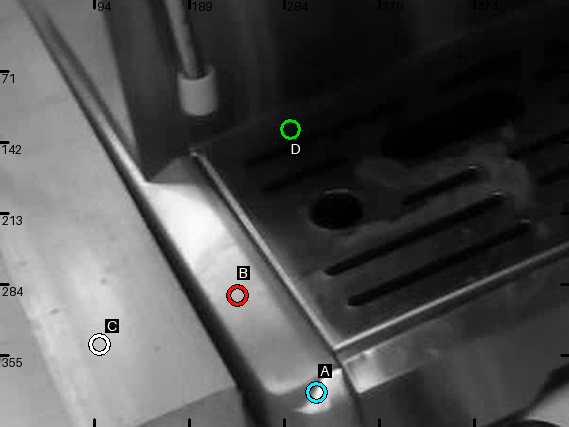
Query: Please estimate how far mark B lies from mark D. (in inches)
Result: 3.1
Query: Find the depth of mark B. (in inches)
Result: 14.7
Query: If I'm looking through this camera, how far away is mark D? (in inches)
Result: 16.6
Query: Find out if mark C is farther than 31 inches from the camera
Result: no
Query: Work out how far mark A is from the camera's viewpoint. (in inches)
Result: 13.4
